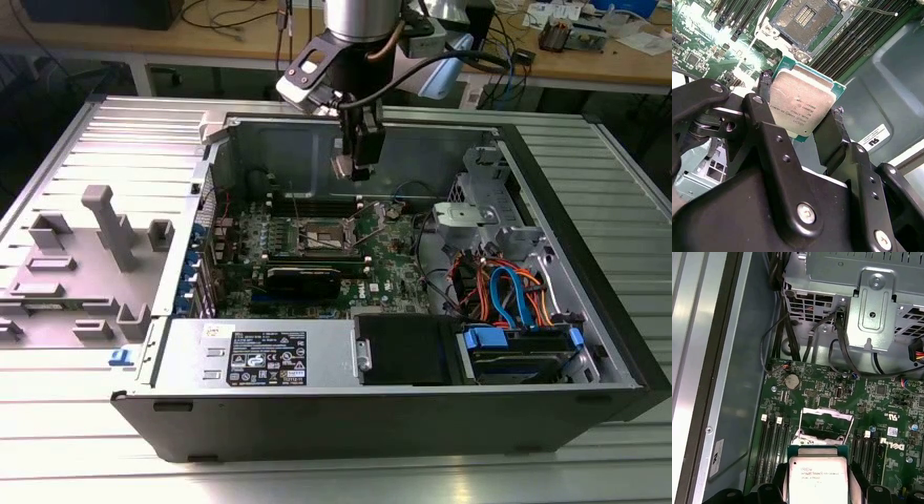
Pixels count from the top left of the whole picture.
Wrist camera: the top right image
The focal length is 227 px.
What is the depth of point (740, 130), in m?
0.11
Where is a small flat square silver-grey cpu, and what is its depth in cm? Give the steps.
Location: (802, 105)
Endpoints: (770, 85), (825, 115)
Size in pixels = √((825 - 770)² + (115 - 85)²) = 63 px
True size ≈ 4.3 cm
Depth = focal length × true size / size in pixels = 227 × 4.3 / 63 = 15.5 cm
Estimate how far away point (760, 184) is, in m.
0.07
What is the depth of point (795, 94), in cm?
14.5
